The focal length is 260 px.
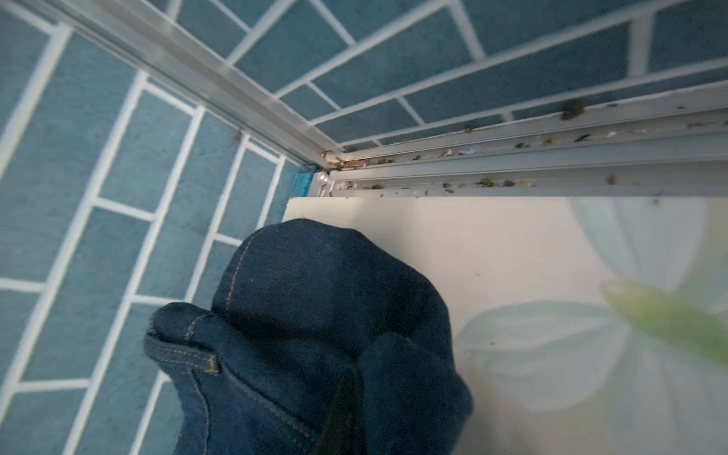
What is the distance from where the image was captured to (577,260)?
0.100 metres

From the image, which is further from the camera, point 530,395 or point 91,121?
point 91,121

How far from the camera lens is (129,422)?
0.694 ft

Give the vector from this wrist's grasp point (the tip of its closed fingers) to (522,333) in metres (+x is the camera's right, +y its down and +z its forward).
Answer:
(0.063, -0.013, 0.009)

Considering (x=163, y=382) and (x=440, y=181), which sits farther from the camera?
(x=163, y=382)

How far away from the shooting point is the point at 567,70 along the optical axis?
143 mm

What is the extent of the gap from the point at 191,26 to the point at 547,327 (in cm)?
28.1

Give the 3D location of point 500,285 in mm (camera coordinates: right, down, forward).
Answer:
(60, 21, 115)

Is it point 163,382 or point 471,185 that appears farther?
point 163,382

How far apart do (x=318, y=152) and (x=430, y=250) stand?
18.5 centimetres

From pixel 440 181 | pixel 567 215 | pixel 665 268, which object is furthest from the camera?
pixel 440 181

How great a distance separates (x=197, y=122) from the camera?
0.749ft

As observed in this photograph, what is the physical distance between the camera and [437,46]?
0.152 metres

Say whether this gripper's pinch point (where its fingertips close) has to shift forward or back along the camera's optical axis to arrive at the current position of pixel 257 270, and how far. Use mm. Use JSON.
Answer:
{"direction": "forward", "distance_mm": 34}

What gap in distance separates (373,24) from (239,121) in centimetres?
15.7

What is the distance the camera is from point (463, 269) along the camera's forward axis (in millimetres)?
129

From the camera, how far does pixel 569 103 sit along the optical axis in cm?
16.0

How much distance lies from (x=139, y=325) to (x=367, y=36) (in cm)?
26.9

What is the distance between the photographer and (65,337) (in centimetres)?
18.3

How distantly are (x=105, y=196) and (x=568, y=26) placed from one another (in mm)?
307

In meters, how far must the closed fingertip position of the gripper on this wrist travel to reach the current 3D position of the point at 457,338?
0.049

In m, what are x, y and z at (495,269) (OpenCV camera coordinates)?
(0.060, 0.015, 0.119)

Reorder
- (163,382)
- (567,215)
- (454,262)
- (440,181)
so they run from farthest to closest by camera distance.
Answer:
(163,382)
(440,181)
(454,262)
(567,215)

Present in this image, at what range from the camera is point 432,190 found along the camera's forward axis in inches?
6.62

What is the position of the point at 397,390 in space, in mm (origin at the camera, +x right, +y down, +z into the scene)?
(9, 41, 72)

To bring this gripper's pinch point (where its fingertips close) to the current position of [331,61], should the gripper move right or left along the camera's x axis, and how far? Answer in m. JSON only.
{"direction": "left", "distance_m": 0.026}
